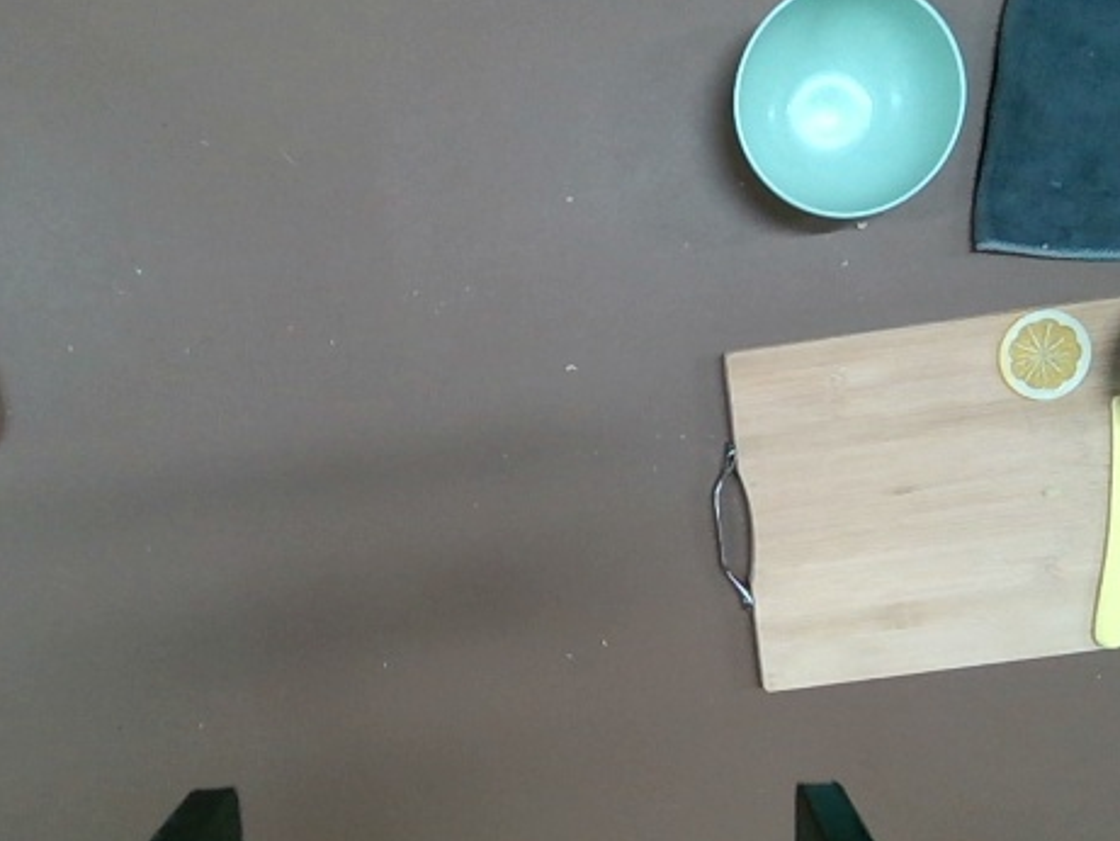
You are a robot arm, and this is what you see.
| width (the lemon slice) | 59 mm |
